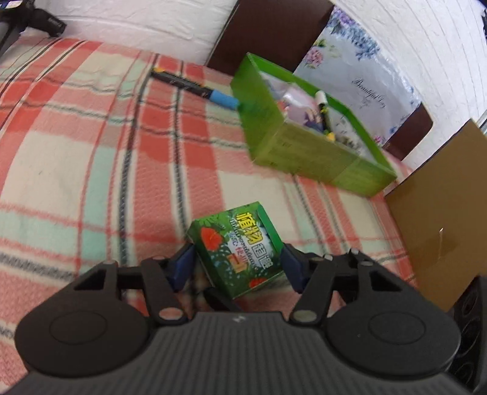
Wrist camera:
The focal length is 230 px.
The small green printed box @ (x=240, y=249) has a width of 5.9 cm.
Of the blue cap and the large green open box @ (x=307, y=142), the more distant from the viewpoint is the blue cap.
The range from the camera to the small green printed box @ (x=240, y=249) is 15.2 cm.
